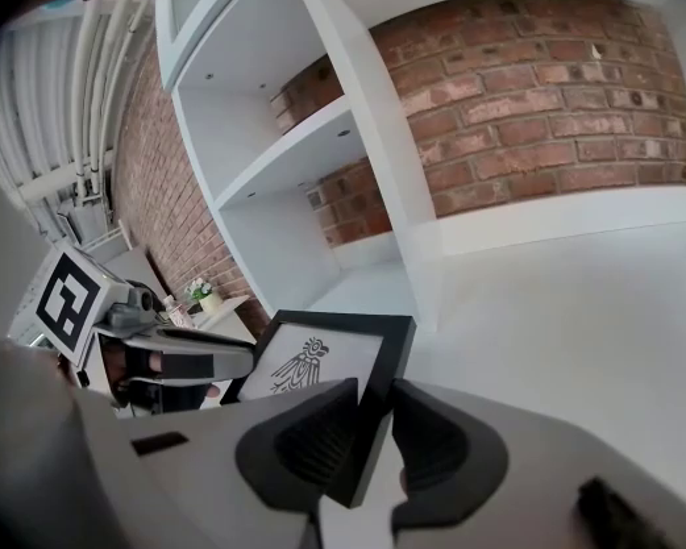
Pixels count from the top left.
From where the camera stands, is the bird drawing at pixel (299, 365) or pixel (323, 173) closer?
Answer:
The bird drawing at pixel (299, 365)
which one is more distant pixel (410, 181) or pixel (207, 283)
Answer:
Pixel (207, 283)
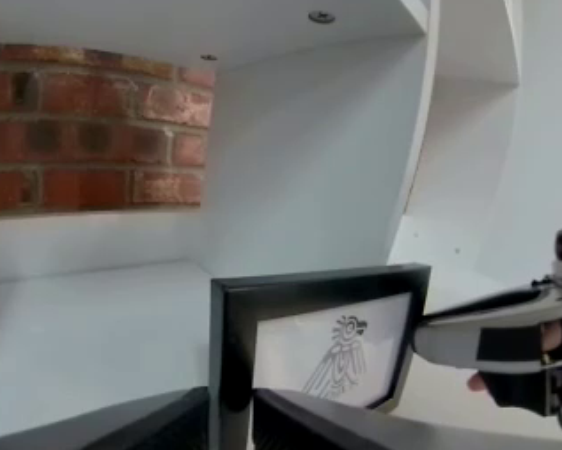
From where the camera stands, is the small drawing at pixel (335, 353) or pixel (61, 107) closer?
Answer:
The small drawing at pixel (335, 353)
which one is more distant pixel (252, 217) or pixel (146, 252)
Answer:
Pixel (146, 252)
